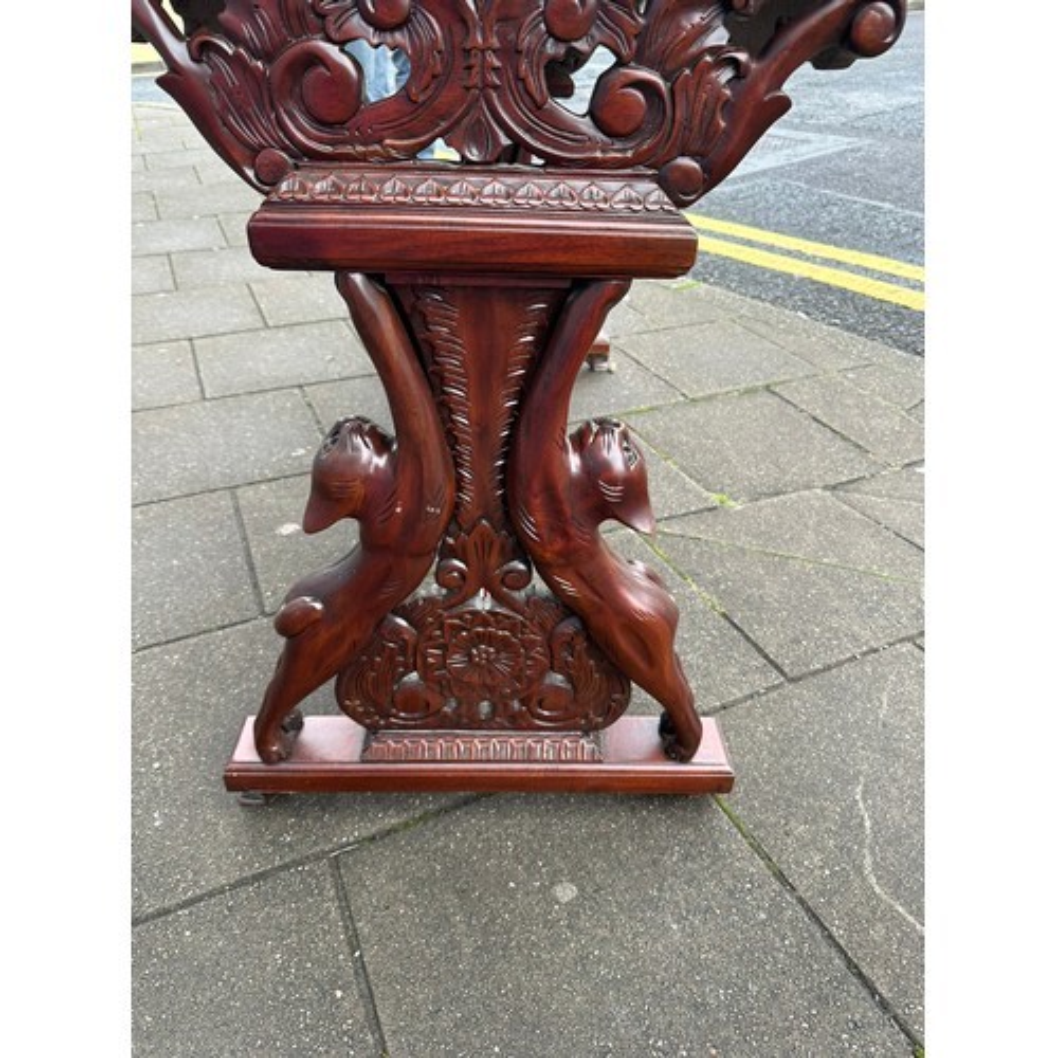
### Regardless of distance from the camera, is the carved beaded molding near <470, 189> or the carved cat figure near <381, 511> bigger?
The carved cat figure

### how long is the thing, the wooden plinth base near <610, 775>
Roughly 52 cm

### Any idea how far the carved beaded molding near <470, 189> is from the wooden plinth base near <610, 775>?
Roughly 61 cm

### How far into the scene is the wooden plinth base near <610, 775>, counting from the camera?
Roughly 132 cm

